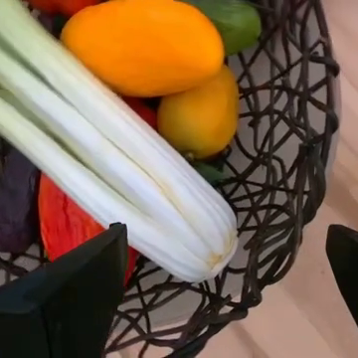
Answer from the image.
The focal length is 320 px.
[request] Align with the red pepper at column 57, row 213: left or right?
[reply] Looks like left.
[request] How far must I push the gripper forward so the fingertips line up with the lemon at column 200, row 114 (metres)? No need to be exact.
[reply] 0.11 m from the fingertips.
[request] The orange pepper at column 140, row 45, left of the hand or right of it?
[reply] Going by the photo, left.
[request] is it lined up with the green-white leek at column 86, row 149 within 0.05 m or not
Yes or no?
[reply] no
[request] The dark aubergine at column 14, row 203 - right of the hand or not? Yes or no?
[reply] no
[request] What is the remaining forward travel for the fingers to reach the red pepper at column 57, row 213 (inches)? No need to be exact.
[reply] 3 in more.
